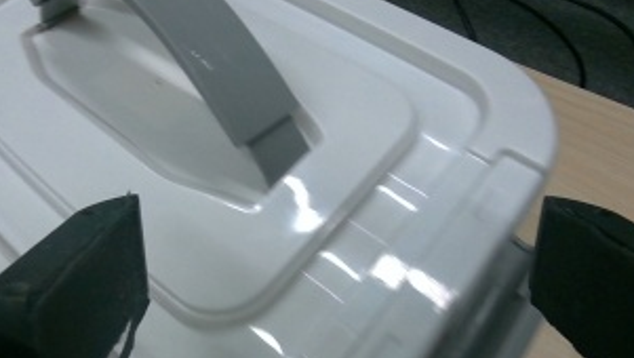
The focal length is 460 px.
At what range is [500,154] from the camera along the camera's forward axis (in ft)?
0.46

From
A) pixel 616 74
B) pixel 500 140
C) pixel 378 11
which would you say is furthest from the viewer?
pixel 616 74

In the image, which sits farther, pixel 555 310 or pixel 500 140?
pixel 500 140

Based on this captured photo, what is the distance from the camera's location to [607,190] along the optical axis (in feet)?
0.95

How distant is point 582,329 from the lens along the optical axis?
8.1cm

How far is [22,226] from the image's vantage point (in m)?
0.13

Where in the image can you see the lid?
[169,144]

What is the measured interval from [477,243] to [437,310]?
0.074 feet

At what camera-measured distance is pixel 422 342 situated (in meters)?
0.11

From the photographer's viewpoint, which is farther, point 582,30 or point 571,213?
point 582,30

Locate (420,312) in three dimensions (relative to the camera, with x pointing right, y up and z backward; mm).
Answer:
(25, -33, -112)

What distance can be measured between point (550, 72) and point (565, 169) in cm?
108.7

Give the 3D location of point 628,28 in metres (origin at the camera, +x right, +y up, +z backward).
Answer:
(0.882, 0.427, -1.332)

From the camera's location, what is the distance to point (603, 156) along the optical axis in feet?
1.00

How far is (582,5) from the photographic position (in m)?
1.39

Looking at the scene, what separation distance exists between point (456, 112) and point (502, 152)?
2.3 cm

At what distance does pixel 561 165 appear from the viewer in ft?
0.99

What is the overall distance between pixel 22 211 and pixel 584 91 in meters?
0.35
